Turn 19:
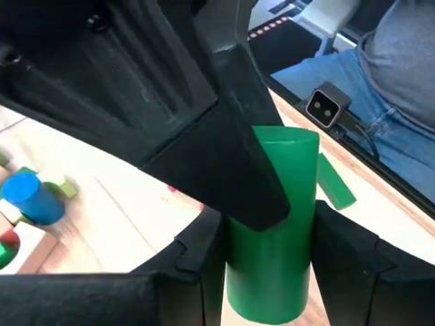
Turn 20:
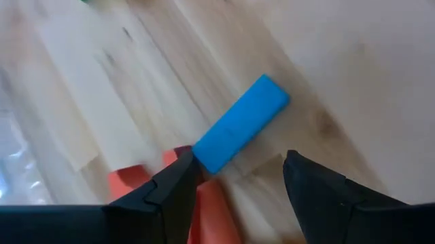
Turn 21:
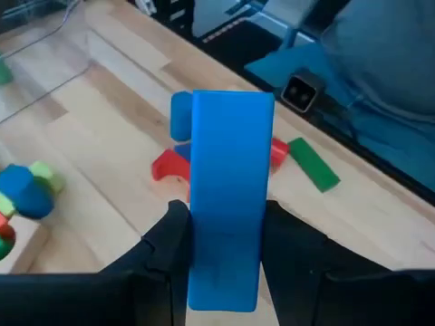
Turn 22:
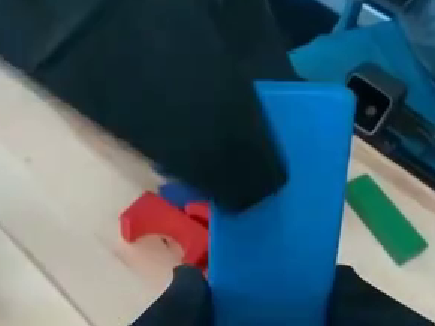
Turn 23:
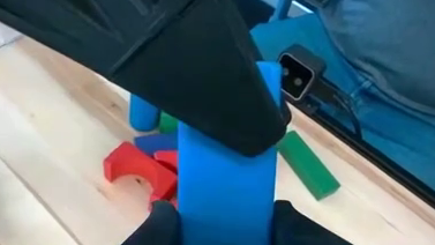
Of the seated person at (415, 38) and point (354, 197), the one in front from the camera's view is point (354, 197).
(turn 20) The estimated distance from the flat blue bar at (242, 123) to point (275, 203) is 62 mm.
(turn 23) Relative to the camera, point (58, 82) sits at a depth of 390 mm.
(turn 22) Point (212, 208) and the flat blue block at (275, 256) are 15 mm apart.
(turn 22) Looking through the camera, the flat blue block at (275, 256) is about 88 mm away.
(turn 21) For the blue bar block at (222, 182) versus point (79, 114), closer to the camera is the blue bar block at (222, 182).
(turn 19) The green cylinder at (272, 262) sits 89 mm from the camera.
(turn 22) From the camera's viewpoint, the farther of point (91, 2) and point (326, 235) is point (326, 235).
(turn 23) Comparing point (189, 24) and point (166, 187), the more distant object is point (166, 187).
